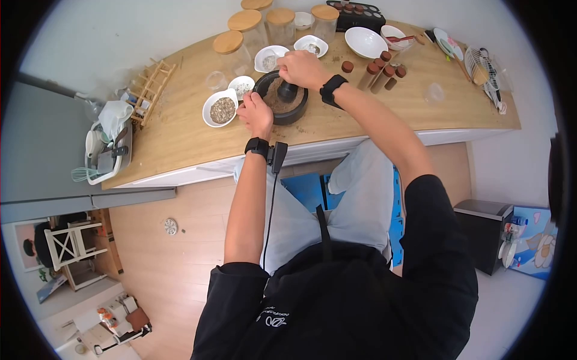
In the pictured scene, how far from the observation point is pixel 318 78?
32.1cm

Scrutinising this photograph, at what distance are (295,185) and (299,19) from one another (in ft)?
3.200

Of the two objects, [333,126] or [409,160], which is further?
[333,126]

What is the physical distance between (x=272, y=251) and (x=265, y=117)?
0.363m

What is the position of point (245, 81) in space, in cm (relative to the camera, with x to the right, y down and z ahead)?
(-11.0, -30.8, 51.5)

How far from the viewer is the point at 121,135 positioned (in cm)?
44.9

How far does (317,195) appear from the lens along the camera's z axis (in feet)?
3.651

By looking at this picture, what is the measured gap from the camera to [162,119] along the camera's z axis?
55.7 centimetres

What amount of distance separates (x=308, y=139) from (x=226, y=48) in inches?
13.26

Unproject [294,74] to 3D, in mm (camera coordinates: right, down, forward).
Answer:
(29, -219, 338)

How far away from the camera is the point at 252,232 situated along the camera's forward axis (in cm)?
30.6

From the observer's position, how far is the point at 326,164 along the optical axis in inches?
48.95

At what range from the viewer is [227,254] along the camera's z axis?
28.6 centimetres

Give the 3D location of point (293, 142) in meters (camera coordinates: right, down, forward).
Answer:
(0.034, -0.102, 0.503)

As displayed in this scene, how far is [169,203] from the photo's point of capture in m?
1.378

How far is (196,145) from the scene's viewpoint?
533 mm

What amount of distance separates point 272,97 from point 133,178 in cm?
61.6

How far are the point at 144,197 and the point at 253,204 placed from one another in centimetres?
161.0

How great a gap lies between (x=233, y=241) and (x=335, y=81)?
0.348 metres
